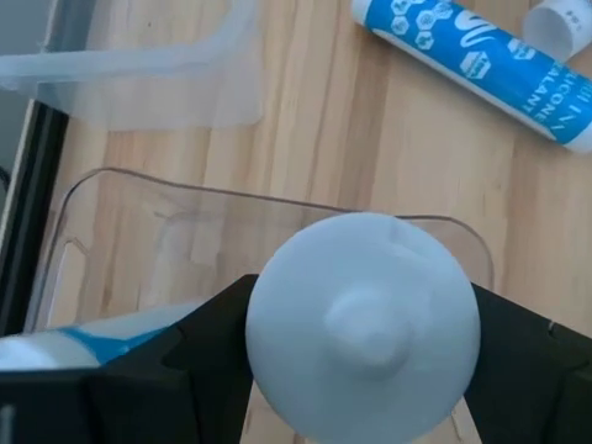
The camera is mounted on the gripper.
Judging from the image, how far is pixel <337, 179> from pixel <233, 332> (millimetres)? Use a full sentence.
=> Pixel <337, 179> and pixel <233, 332> sit about 266 millimetres from each other.
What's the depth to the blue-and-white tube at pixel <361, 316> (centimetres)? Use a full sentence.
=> From the viewpoint of this photo, the blue-and-white tube at pixel <361, 316> is 7 centimetres away.
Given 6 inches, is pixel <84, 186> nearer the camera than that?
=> Nope.
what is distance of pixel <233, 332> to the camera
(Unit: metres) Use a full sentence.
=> The z-distance from the camera to pixel <233, 332> is 0.08 metres.
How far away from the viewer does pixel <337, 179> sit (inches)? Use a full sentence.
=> Relative to the camera, pixel <337, 179> sits at a depth of 13 inches.
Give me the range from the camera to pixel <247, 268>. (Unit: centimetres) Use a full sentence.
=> In camera coordinates, pixel <247, 268> has a depth of 33 centimetres.
